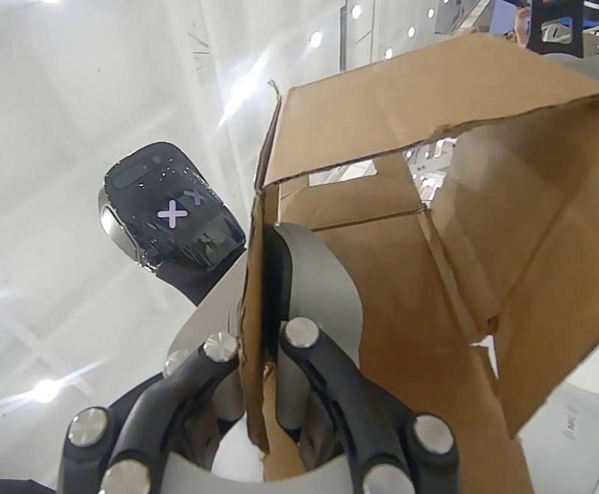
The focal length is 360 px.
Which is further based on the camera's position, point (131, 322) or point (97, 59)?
point (131, 322)

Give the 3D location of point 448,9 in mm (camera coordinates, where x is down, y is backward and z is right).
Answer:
(-4568, -7010, 2882)

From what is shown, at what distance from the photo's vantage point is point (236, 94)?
4.427 m

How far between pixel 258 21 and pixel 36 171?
10.346ft

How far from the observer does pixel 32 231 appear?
3.154 metres

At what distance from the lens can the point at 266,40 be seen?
176.34 inches

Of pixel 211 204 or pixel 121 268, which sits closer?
pixel 211 204

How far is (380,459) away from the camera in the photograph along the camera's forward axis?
6.5 centimetres

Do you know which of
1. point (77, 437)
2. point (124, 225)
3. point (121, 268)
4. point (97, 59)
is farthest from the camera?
point (121, 268)

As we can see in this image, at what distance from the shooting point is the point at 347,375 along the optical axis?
8.0 cm

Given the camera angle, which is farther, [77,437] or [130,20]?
[130,20]

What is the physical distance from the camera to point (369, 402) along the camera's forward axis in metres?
0.075

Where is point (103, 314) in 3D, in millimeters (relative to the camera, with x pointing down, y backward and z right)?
(796, -3945, -2266)

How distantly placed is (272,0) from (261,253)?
206.71 inches

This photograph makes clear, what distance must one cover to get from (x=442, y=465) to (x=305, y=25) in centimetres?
571.0

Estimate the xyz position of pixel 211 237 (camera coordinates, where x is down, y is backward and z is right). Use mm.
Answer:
(-15, -507, -120)

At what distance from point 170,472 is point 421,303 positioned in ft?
0.549

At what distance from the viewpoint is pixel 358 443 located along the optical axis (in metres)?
0.067

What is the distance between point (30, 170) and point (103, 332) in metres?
2.044

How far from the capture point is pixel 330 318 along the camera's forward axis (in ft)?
0.329

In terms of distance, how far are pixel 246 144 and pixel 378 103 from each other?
4897mm

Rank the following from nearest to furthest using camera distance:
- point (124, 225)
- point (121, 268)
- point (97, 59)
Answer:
point (124, 225) < point (97, 59) < point (121, 268)

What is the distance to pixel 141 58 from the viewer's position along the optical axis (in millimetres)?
3412
